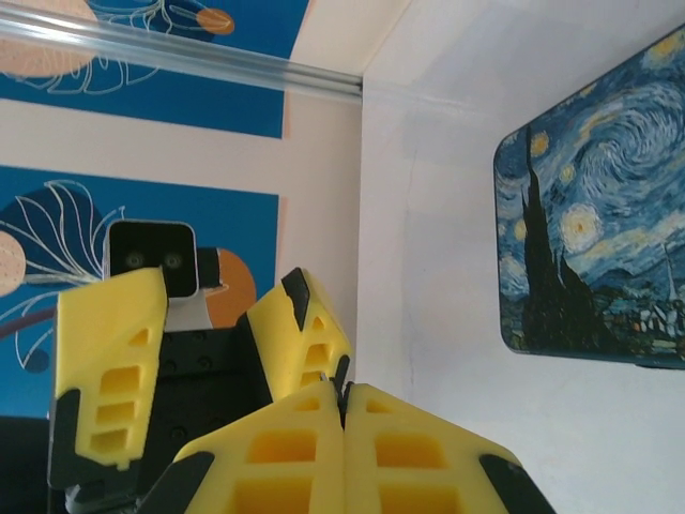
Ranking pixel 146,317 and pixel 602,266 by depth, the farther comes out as pixel 602,266.
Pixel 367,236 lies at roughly 68.8 cm from the camera.
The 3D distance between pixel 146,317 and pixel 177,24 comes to 72.8 cm.
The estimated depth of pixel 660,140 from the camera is 16.5 cm.
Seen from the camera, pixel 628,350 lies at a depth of 17.1 cm.
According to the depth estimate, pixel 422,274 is 50.2 cm from the camera.
